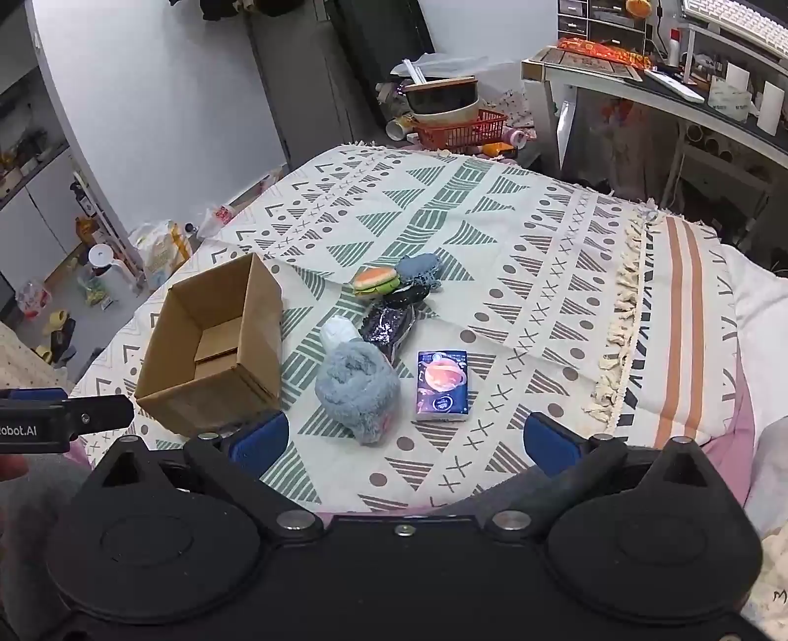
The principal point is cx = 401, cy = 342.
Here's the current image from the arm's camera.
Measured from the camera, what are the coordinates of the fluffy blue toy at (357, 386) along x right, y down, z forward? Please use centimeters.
(-4.3, 5.5, 32.8)

